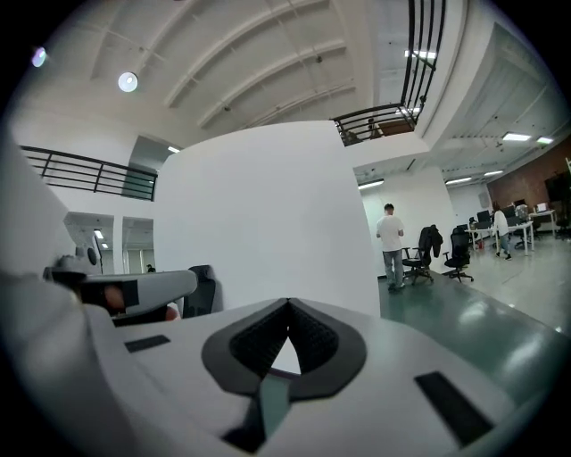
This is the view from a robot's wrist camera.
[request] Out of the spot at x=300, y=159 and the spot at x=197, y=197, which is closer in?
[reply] The spot at x=300, y=159.
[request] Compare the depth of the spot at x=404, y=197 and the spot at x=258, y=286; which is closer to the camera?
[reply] The spot at x=258, y=286.
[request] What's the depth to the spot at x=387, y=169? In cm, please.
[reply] 241 cm.
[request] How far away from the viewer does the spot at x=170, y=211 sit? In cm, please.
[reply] 180 cm.
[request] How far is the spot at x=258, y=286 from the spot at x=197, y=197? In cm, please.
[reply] 127 cm.
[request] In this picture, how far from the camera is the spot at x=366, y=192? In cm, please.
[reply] 328 cm.
